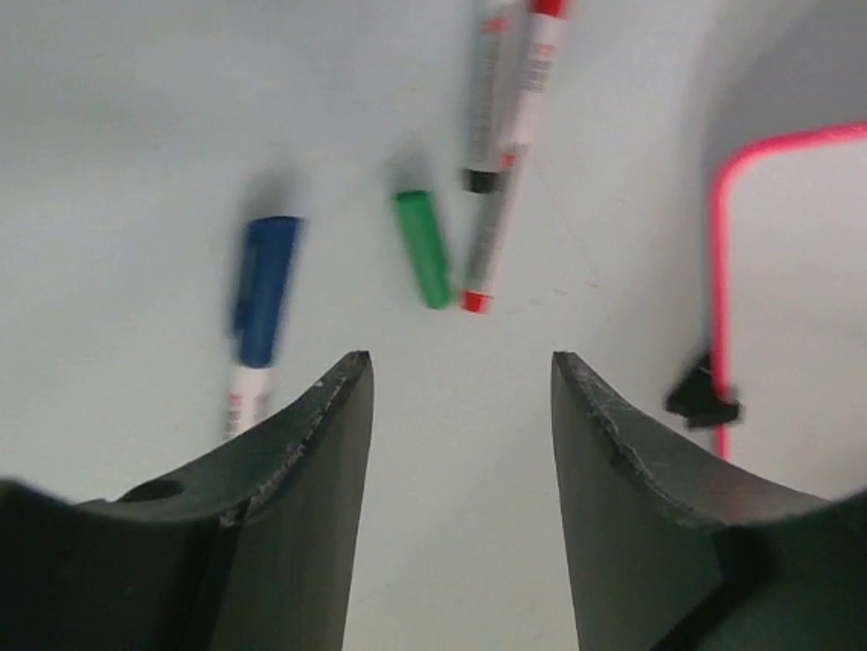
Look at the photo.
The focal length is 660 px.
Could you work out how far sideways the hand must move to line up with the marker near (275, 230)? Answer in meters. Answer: left by 0.049 m
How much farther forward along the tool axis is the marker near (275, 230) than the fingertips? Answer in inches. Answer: approx. 1.6 in
